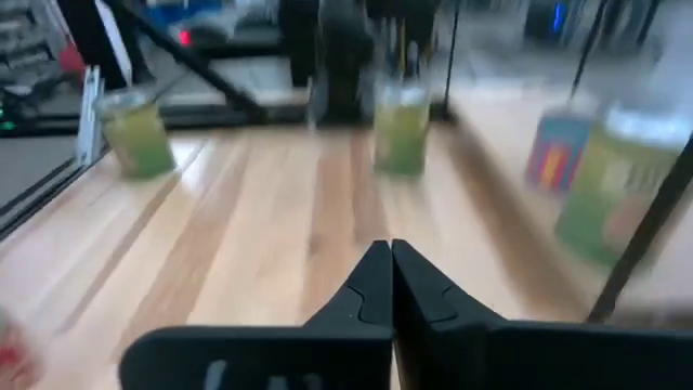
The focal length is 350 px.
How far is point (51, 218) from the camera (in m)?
0.400
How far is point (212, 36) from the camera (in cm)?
93.3
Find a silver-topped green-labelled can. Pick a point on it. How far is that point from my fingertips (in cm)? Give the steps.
Where the fingertips would meet: pixel (384, 257), depth ≈ 10.9 cm
Silver-topped green-labelled can: pixel (126, 108), depth ≈ 40.5 cm
Forward = object depth - fingertip depth = 40.5 - 10.9 = 29.6 cm
Right of the fingertips ≈ -27.1 cm
Down from the fingertips ≈ -12.1 cm
Straight-line distance = √(forward² + right² + down²) = √(29.6² + (-27.1)² + (-12.1)²) = 41.9 cm
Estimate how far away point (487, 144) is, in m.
0.408
